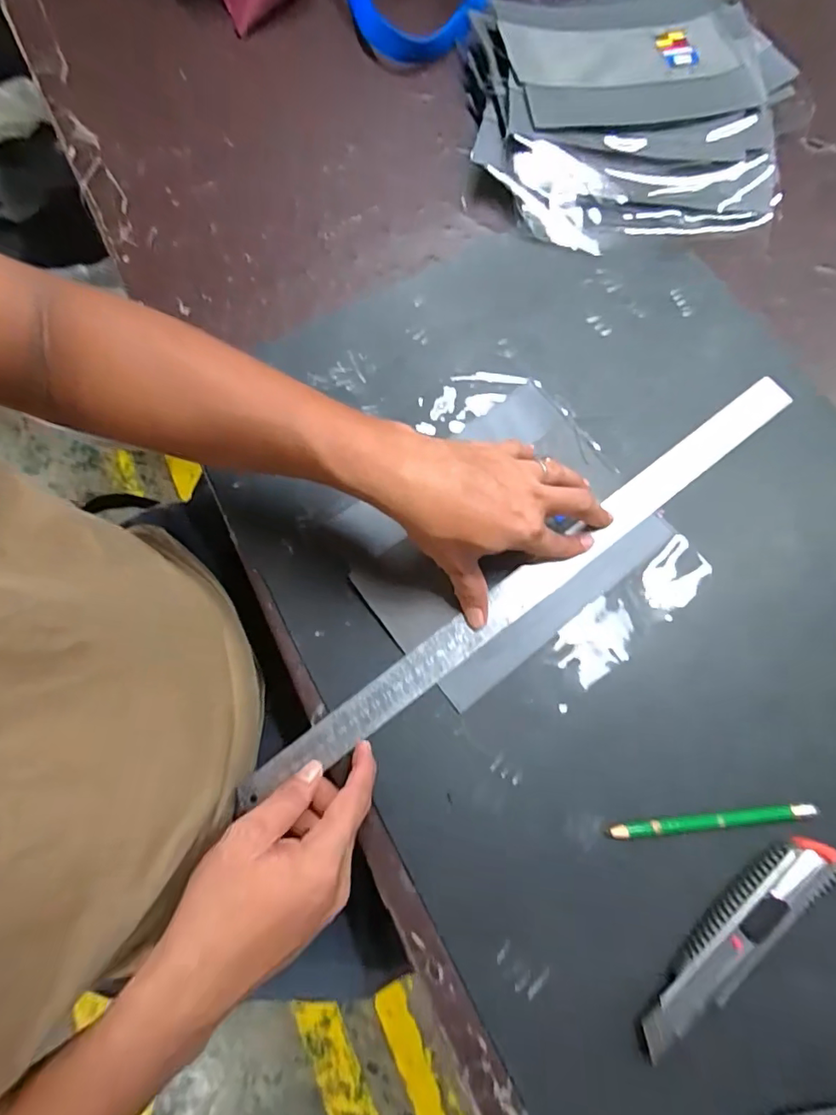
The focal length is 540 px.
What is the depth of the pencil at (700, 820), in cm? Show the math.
Opposite edges: (607, 833), (817, 809)
True size parallel to the image plane ≈ 14.1 cm
Size in the image = √((817 - 607)² + (833 - 809)²) = 211 px
Distance from the camera = focal length · true size / size in the image = 540 · 14.1 / 211 = 36.1 cm
